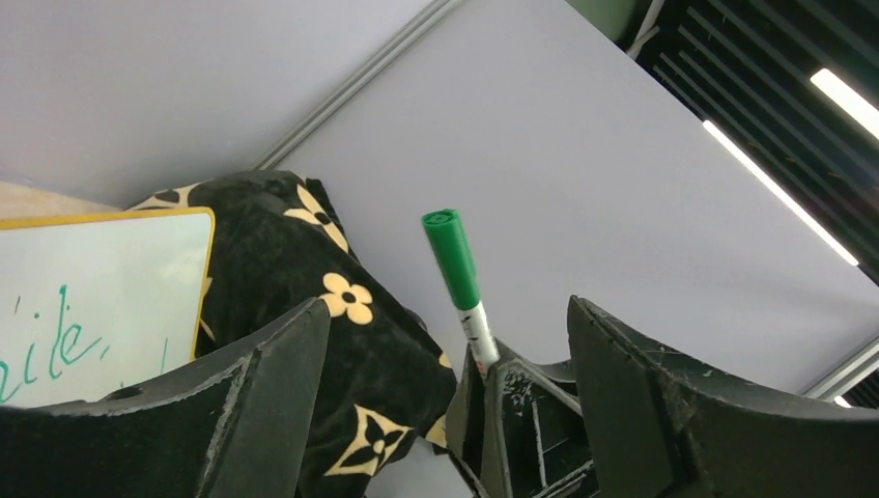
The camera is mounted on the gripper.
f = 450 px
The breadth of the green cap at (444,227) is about 1.2 centimetres.
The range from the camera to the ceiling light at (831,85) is 191.3 centimetres.
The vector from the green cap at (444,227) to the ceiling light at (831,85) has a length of 252.9 centimetres.
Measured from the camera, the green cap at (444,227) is 14.3 centimetres away.
